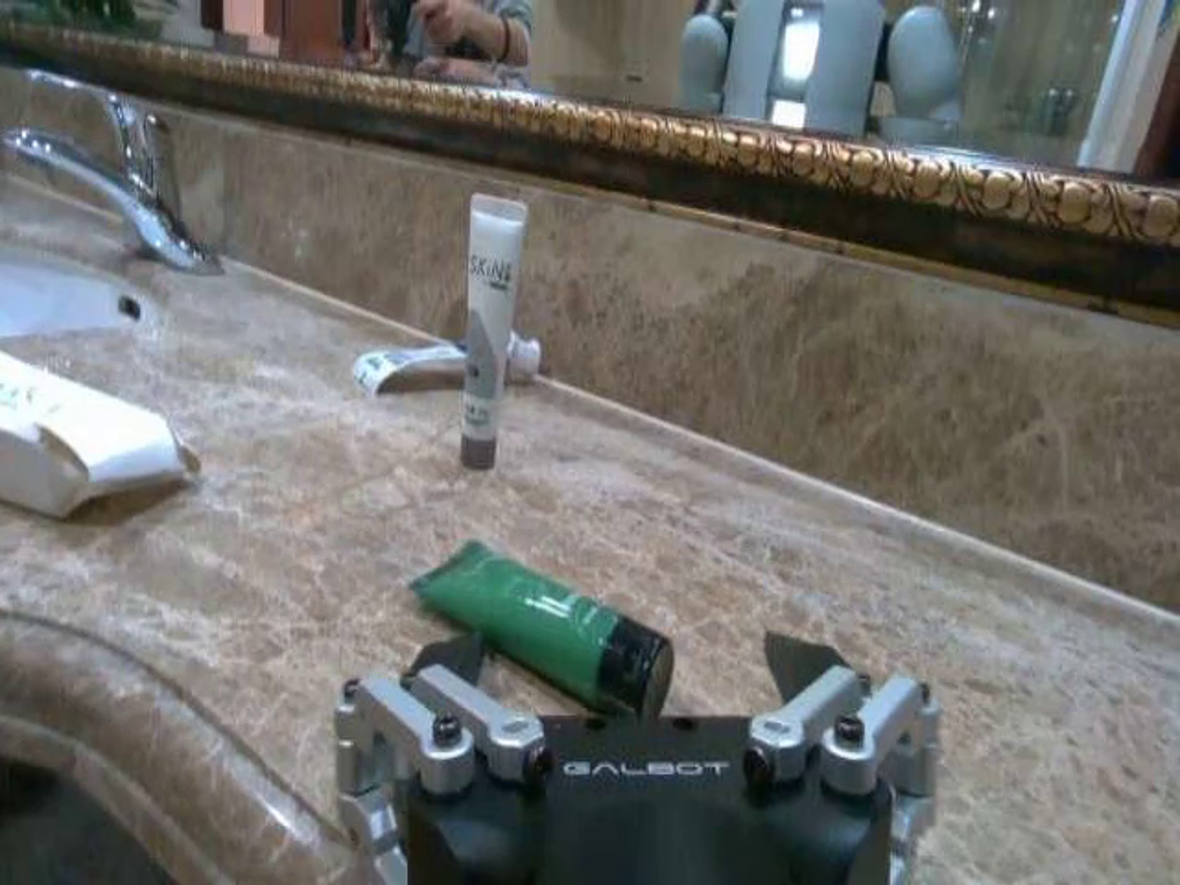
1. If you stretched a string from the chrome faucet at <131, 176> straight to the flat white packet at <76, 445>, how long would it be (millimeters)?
549 mm.
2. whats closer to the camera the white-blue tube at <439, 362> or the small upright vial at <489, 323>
The small upright vial.
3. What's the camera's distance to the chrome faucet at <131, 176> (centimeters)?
63.3 cm.
